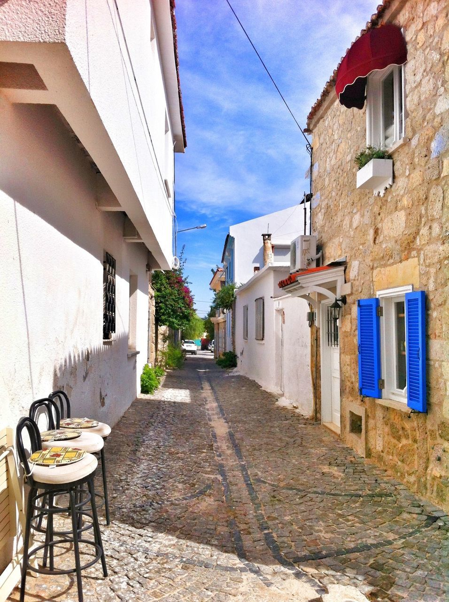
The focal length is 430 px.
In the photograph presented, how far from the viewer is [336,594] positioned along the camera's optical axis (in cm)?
265

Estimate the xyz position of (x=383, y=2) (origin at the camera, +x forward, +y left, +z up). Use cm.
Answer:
(486, -180, 338)

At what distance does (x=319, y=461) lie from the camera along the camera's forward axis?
536 cm

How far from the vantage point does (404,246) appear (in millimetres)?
4629

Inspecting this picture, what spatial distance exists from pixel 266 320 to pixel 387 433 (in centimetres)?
779

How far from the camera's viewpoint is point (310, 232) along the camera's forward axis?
8.31m

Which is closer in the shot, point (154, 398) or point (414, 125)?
point (414, 125)

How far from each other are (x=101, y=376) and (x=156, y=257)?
4.15 m

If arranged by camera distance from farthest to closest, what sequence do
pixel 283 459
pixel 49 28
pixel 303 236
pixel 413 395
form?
pixel 303 236, pixel 283 459, pixel 413 395, pixel 49 28

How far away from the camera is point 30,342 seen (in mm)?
3139

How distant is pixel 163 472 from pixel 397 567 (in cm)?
267

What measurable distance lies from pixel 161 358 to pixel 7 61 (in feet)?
43.7

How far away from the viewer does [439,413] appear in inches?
155

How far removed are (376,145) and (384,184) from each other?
701 mm

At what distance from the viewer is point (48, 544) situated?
2.62 meters

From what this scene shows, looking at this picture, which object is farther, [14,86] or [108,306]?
[108,306]

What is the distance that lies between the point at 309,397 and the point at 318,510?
14.2 feet

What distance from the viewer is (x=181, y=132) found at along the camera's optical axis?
10.3 meters

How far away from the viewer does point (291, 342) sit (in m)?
9.65

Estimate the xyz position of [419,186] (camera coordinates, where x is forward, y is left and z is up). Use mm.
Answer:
(4340, -1973, 1164)

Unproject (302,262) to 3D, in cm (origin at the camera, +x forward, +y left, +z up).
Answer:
(756, -138, 68)

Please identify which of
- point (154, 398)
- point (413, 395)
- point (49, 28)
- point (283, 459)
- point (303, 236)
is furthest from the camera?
point (154, 398)
